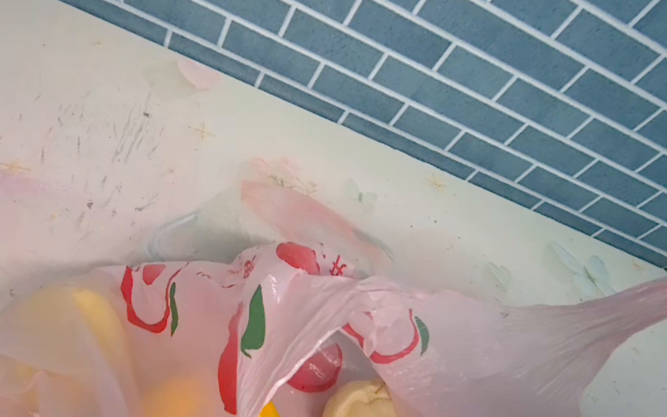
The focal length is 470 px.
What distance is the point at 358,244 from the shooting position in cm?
51.7

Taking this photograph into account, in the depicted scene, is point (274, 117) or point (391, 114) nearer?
point (274, 117)

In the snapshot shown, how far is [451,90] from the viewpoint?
0.677m

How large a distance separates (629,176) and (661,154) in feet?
0.136

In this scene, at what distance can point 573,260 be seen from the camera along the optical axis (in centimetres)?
75.5

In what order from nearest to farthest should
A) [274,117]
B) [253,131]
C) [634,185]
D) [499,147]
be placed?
1. [253,131]
2. [274,117]
3. [499,147]
4. [634,185]

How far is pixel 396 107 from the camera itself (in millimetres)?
685

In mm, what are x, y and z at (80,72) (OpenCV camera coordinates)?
(-259, -131, 454)

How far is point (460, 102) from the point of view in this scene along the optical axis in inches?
27.11

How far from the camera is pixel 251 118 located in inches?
21.94

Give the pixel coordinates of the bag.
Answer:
[509,403]

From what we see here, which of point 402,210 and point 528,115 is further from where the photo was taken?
point 528,115

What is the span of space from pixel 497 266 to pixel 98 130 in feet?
1.605

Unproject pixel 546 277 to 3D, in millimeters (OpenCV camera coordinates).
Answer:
(264, 91, 681)

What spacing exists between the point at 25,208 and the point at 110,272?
0.107 meters

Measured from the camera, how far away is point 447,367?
0.287 m

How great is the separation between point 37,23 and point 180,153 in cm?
20.6

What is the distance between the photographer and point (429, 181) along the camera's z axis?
68.2 cm
